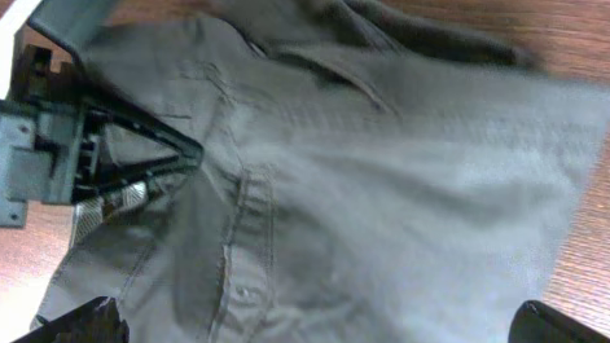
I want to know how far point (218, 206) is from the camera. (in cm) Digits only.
28.6
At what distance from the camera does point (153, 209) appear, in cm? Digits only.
29.8
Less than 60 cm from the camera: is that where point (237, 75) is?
yes
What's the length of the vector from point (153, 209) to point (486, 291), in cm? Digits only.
22.2
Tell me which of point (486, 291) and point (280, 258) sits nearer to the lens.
point (486, 291)
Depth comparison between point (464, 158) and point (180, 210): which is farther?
point (180, 210)
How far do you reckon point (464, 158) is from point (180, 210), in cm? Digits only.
18.8
